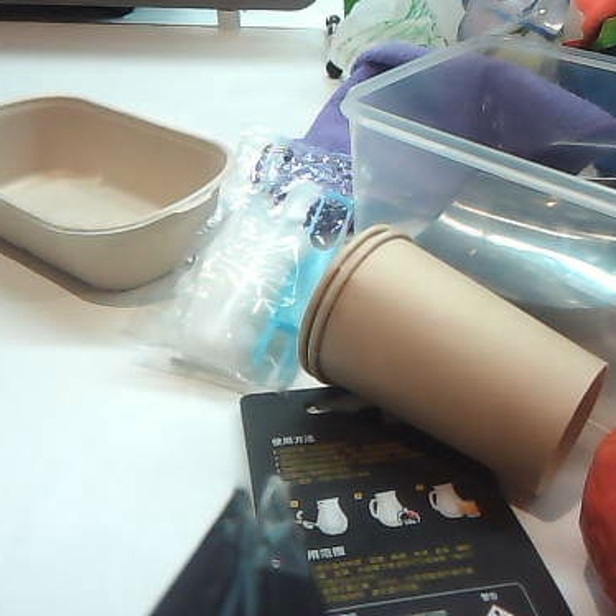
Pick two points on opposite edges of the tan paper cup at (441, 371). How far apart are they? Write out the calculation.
Actual span ≈ 5.7 cm
Endpoints: (410, 422), (490, 294)
Apparent span = √((490 - 410)² + (422 - 294)²) = 151 px
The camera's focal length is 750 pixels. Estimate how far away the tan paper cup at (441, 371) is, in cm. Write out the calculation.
Depth = focal length × actual span / apparent span = 750 × 5.7 / 151 = 28.3 cm
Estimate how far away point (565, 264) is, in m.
0.284
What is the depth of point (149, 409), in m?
0.317
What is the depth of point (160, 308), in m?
0.376
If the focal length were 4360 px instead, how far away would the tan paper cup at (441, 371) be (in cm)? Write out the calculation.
Depth = focal length × actual span / apparent span = 4360 × 5.7 / 151 = 164.6 cm
